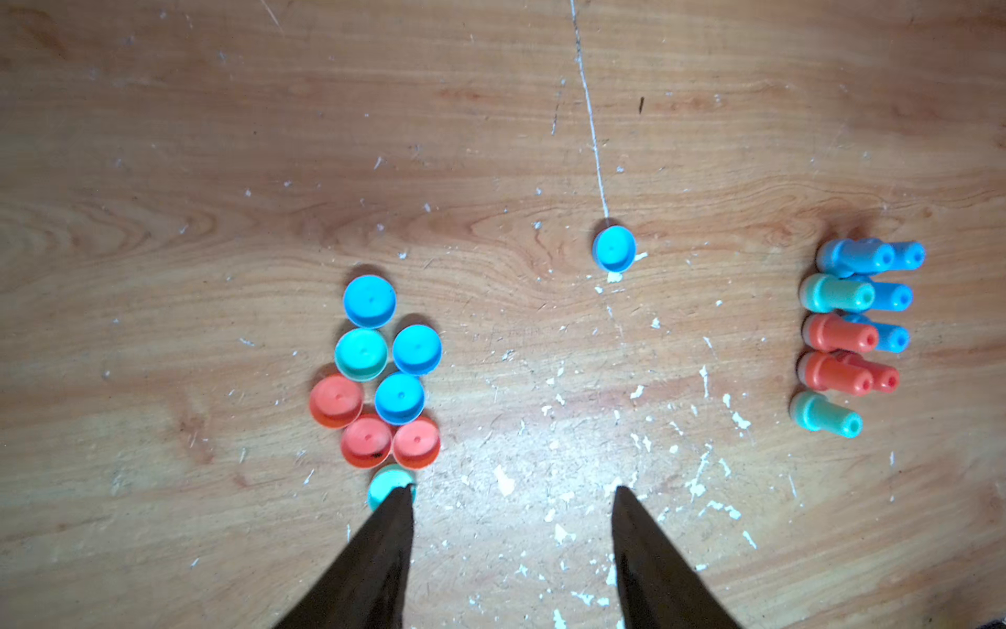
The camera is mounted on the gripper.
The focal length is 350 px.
The red cap at [337, 394] has a width of 27 mm.
The blue cap at [368, 297] is roughly 27 mm across.
The estimated depth of the blue cap at [368, 297] from the camera is 191 mm.
The 3D distance between the red cap at [337, 394] and the blue cap at [368, 297] comes to 52 mm.
